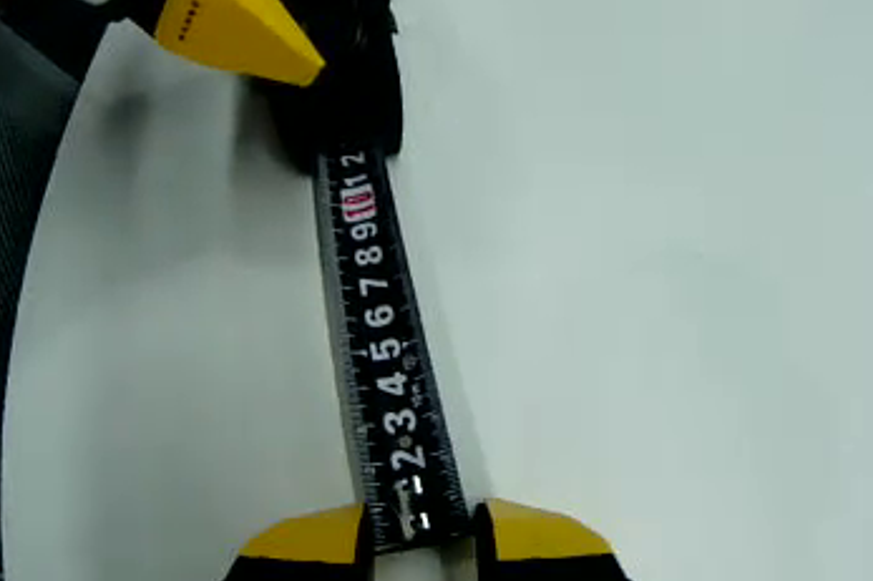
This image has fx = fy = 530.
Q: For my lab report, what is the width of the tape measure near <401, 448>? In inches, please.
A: 1.0
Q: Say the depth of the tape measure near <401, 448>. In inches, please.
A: 4.8
